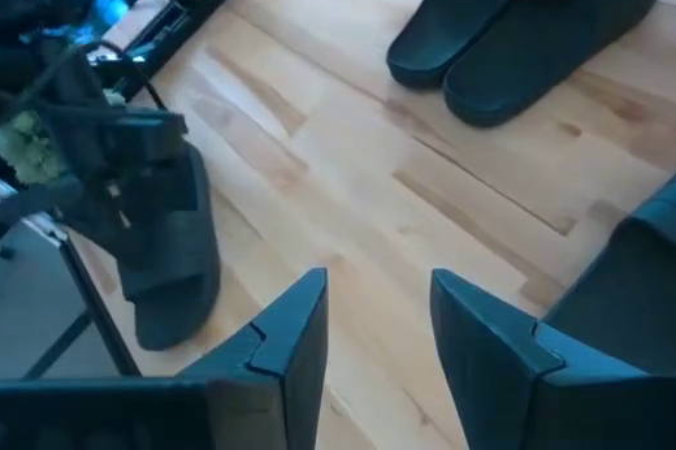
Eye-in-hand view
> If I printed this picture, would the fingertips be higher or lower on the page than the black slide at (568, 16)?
lower
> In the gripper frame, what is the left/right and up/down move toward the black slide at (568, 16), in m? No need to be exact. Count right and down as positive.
[0.19, -0.09]
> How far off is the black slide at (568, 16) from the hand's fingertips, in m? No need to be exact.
0.38
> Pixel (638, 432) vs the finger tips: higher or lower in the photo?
lower
